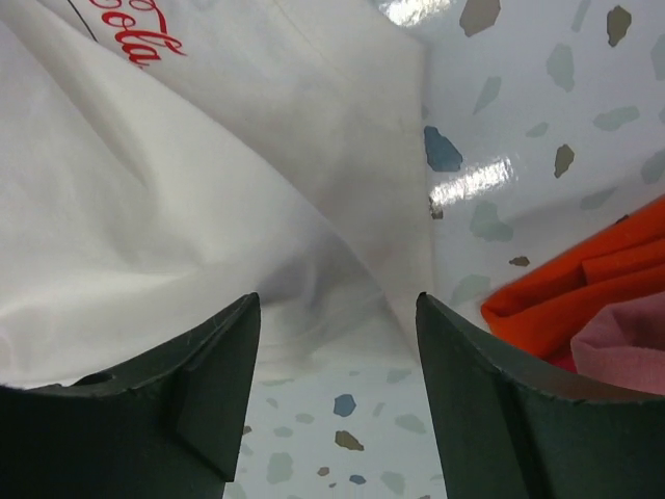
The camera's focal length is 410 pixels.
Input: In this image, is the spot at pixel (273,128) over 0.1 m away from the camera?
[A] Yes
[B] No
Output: [A]
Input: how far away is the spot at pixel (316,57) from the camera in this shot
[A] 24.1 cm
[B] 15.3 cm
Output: [B]
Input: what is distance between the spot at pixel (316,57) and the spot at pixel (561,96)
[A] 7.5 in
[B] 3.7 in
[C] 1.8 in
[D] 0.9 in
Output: [B]
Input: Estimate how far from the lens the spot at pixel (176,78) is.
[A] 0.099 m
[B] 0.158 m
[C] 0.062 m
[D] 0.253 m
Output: [B]
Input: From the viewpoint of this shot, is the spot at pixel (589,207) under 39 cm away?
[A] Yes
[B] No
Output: [A]
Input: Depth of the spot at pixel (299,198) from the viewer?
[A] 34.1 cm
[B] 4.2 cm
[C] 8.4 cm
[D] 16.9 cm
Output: [D]
